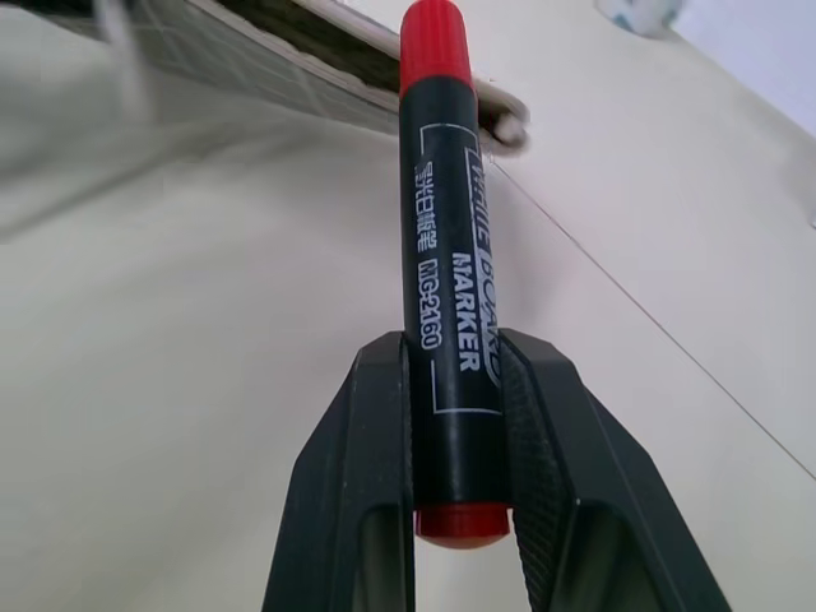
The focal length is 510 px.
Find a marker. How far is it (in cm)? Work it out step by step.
Position in the image: (449, 290)
Edge pixels: (403, 276), (492, 271)
Size in the image = √((492 - 403)² + (276 - 271)²) = 89 px
Actual size ≈ 1.7 cm
Distance from the camera = focal length · actual size / size in the image = 510 · 1.7 / 89 = 9.7 cm
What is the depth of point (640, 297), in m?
0.294
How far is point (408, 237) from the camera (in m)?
0.098
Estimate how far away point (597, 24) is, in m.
0.533
